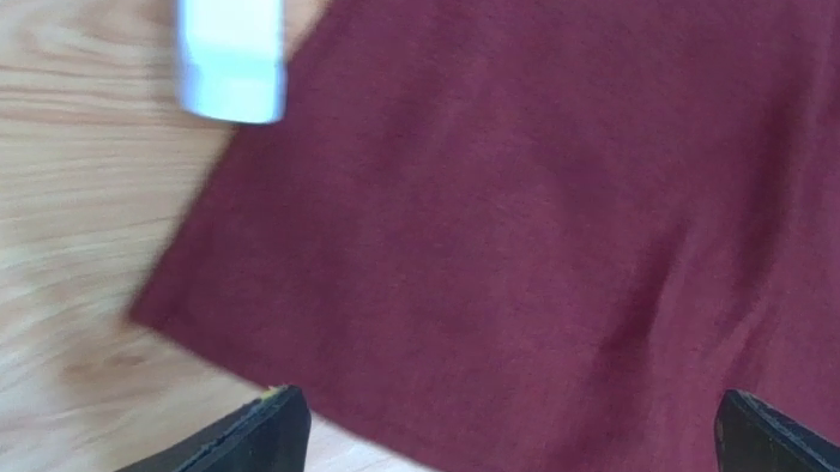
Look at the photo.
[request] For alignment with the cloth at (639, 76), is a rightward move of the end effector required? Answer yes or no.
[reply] Yes.
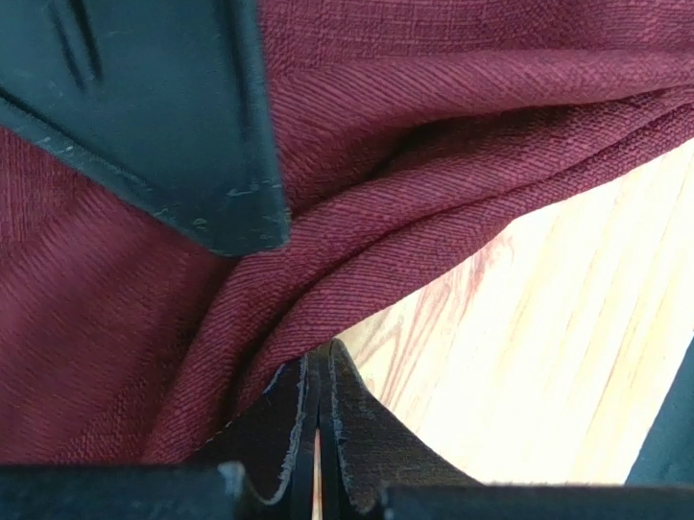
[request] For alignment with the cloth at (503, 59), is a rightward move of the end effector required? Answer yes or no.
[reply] Yes.
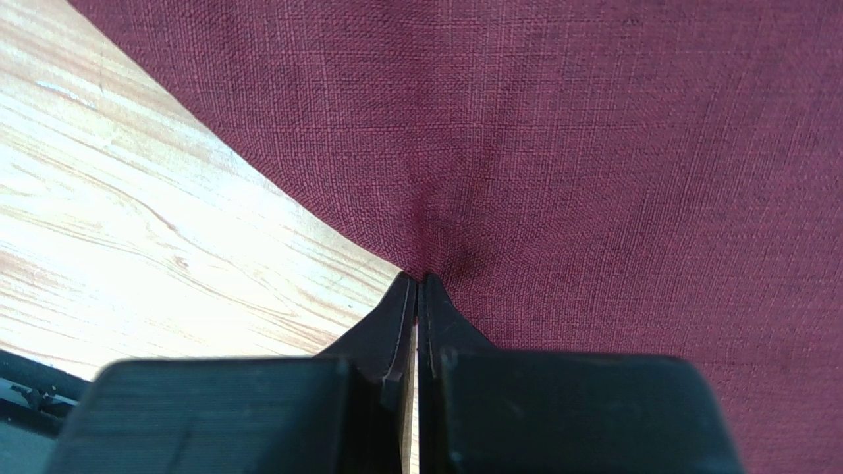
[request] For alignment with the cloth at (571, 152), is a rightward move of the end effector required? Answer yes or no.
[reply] Yes.
